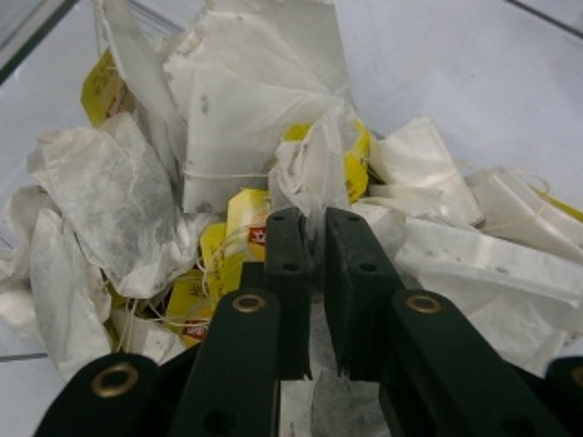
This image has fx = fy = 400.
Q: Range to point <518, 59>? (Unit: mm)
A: 187
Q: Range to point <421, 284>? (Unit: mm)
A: 100
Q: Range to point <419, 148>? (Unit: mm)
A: 122
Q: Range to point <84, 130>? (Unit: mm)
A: 113
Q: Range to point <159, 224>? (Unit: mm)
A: 113
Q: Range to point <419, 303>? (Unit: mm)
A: 71
